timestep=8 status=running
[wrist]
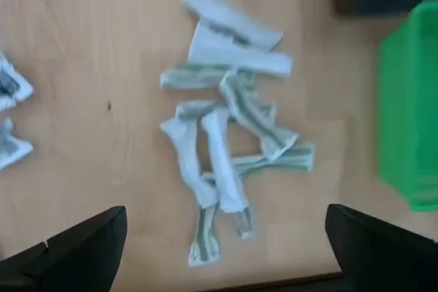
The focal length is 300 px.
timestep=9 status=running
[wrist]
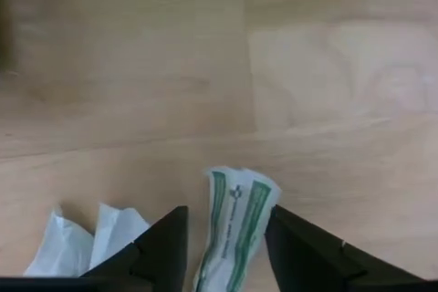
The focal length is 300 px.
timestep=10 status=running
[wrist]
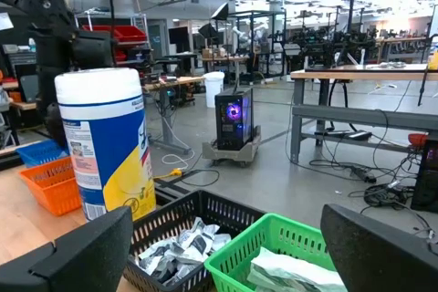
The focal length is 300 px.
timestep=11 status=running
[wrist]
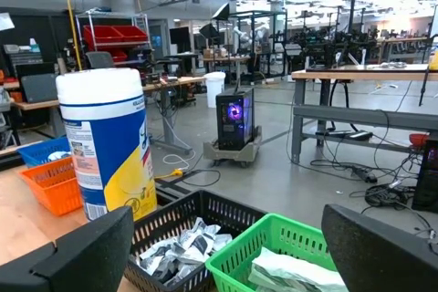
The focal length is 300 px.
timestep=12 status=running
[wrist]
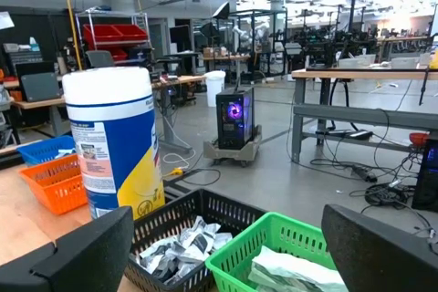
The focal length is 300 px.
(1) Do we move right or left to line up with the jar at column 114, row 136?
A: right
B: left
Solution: B
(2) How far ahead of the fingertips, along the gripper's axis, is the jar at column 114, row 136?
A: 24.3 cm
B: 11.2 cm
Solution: A
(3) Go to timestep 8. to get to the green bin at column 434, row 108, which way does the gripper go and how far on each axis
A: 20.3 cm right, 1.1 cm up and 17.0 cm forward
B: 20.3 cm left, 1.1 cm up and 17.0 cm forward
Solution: A
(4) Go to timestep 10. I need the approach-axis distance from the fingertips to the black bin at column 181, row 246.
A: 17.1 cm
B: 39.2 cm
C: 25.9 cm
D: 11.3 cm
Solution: A
